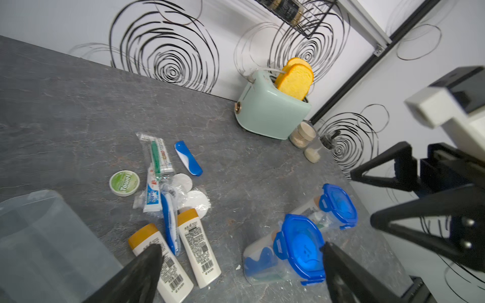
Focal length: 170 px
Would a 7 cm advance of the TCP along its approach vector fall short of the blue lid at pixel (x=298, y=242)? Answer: Yes.
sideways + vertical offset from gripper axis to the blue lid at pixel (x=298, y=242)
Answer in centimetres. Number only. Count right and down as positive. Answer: (8.6, 13.4)
